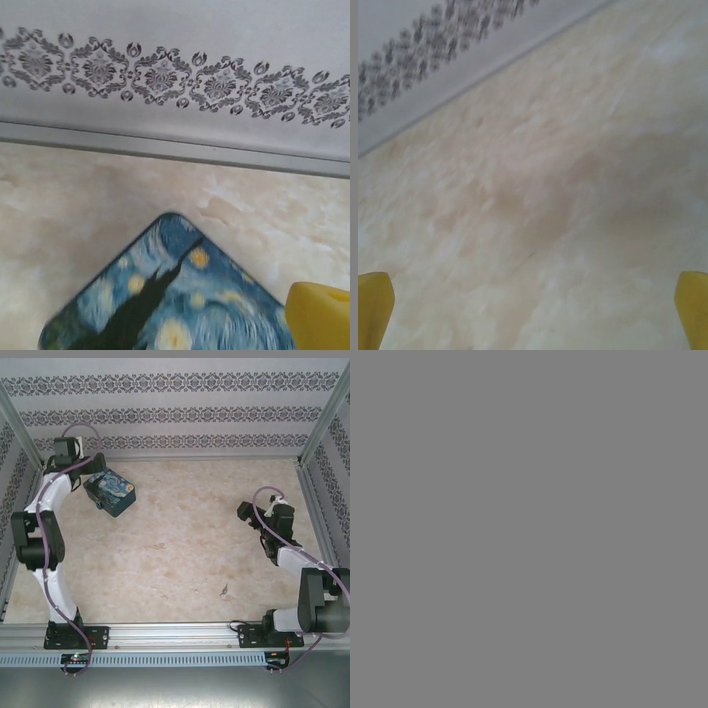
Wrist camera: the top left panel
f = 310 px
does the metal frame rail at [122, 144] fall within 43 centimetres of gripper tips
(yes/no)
yes

